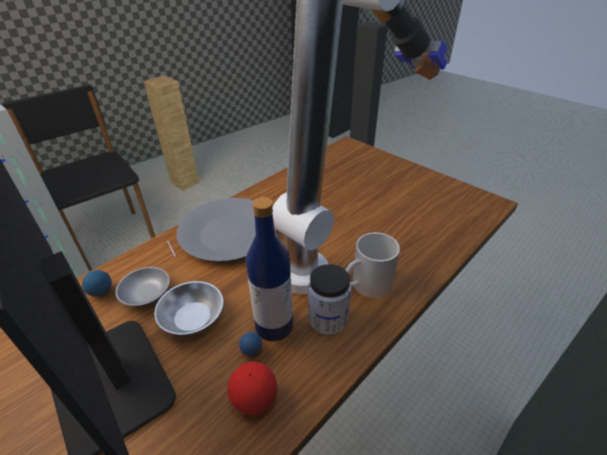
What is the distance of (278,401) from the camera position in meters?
0.66

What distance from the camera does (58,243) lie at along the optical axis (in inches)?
72.16

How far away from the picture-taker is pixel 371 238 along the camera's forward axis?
2.748 ft

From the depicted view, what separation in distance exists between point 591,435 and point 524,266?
1.98 meters

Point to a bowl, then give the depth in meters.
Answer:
(189,308), 0.812 meters

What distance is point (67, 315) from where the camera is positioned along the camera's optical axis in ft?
1.72

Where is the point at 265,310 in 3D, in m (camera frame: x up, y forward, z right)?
(-0.148, 0.695, -0.068)

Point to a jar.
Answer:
[328,299]

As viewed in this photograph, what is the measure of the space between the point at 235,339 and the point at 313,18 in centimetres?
57.1

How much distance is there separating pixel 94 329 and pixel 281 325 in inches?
12.14

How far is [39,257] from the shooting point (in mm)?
531

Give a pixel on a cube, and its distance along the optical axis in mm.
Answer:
[426, 67], 863 mm

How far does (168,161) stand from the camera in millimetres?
2738

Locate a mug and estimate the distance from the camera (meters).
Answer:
(374, 271), 0.784 meters

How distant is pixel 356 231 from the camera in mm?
1004

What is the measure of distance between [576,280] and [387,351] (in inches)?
73.82

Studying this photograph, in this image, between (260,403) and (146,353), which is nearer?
(260,403)

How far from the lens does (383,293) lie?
83.0 cm

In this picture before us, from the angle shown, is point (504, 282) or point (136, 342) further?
point (504, 282)

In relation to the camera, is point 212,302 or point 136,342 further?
point 212,302

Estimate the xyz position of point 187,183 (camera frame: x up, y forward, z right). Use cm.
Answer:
(32.0, 281.0, -83.3)
